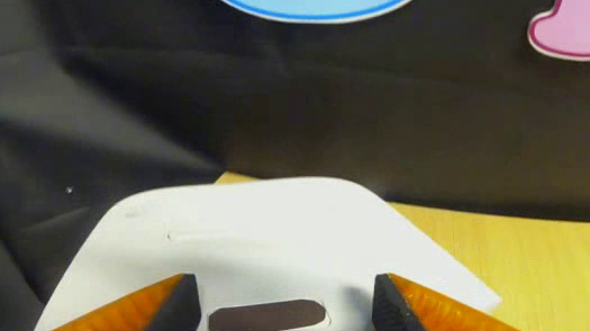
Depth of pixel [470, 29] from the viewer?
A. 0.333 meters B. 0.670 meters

A. 0.333 meters

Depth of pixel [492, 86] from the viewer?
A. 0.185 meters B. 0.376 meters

B. 0.376 meters

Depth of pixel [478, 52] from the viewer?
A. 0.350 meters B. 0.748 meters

A. 0.350 meters

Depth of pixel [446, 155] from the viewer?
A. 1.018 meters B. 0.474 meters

B. 0.474 meters

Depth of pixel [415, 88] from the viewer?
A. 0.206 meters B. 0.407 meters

B. 0.407 meters

